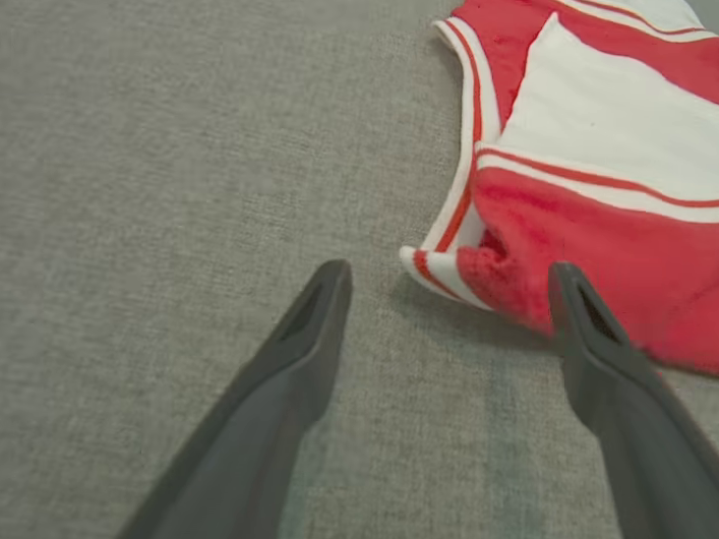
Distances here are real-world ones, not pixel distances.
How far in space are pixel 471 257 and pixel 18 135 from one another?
135 mm

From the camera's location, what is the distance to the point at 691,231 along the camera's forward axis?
0.151 metres

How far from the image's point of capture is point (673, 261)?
0.141 metres

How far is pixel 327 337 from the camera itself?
0.087m

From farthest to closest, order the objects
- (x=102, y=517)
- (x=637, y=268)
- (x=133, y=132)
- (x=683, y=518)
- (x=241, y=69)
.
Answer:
(x=241, y=69), (x=133, y=132), (x=637, y=268), (x=102, y=517), (x=683, y=518)

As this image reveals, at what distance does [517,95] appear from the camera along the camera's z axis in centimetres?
19.0

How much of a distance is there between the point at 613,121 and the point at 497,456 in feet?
0.479

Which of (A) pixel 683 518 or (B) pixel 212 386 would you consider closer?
(A) pixel 683 518

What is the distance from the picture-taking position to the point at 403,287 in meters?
0.142

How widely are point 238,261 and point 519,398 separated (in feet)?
0.276

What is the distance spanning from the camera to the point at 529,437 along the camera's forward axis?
0.124 m

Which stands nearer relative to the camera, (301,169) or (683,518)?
(683,518)

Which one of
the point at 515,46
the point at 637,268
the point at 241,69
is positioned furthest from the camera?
the point at 515,46

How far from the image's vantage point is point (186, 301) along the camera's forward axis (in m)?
0.132

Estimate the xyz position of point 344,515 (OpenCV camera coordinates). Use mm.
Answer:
(-3, 54, 112)

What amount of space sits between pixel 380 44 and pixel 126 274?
136mm

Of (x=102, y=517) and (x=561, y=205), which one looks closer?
(x=102, y=517)

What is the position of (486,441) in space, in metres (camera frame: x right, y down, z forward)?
(0.032, 0.043, 0.123)

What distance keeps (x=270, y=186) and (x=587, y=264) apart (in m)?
0.098

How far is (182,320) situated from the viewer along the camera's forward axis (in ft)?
0.426

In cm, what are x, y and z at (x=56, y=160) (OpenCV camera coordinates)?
(-8.5, -3.1, 15.1)

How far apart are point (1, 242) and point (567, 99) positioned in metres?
0.197

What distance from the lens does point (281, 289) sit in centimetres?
13.7
